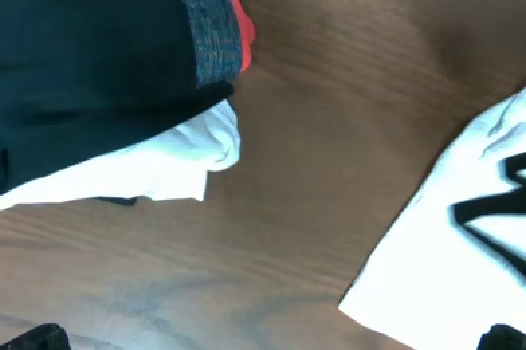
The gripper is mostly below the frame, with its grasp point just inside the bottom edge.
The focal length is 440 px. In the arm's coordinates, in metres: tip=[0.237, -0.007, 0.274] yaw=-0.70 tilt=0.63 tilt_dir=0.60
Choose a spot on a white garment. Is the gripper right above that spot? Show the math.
White garment: pixel (156, 169)
Going straight down, the gripper lands at: (210, 282)
Offset right in the image ≈ -0.044 m
Offset up in the image ≈ 0.085 m
Image right, in the arm's axes = (cos(yaw), sin(yaw)) = (cos(-0.70), sin(-0.70)) = (0.765, -0.644)
Image up, in the arm's axes = (-sin(yaw), cos(yaw)) = (0.644, 0.765)
Move = offset right * image right + offset up * image up = -0.044 * (0.765, -0.644) + 0.085 * (0.644, 0.765) = (0.021, 0.093) m
New position = tip + move = (0.237, -0.007) + (0.021, 0.093) = (0.258, 0.086) m
Distance to move = sqrt(0.021^2 + 0.093^2) = 0.095 m
Lined up (within 0.02 m)? 0.095 >= 0.02, so no
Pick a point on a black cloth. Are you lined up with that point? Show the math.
Black cloth: pixel (34, 42)
Going straight down, the gripper lands at: (210, 282)
Offset right in the image ≈ -0.116 m
Offset up in the image ≈ 0.149 m
Image right, in the arm's axes = (cos(yaw), sin(yaw)) = (cos(-0.70), sin(-0.70)) = (0.765, -0.644)
Image up, in the arm's axes = (-sin(yaw), cos(yaw)) = (0.644, 0.765)
Move = offset right * image right + offset up * image up = -0.116 * (0.765, -0.644) + 0.149 * (0.644, 0.765) = (0.007, 0.189) m
New position = tip + move = (0.237, -0.007) + (0.007, 0.189) = (0.244, 0.182) m
Distance to move = sqrt(0.007^2 + 0.189^2) = 0.189 m
Lined up (within 0.02 m)? 0.189 >= 0.02, so no
